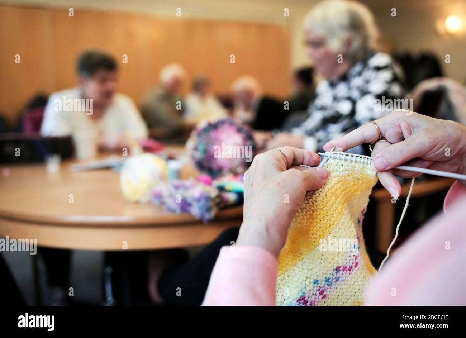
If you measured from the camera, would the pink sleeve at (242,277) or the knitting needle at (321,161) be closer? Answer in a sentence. Between the pink sleeve at (242,277) and the knitting needle at (321,161), the lens is nearest to the pink sleeve.
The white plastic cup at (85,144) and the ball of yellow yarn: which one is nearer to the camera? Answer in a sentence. In this photo, of the white plastic cup at (85,144) and the ball of yellow yarn, the one closer to the camera is the ball of yellow yarn.
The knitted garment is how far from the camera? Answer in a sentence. Looking through the camera, the knitted garment is about 758 mm away.
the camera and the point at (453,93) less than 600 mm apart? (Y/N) N
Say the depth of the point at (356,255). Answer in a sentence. The range from the camera to the point at (356,255) is 768 mm.
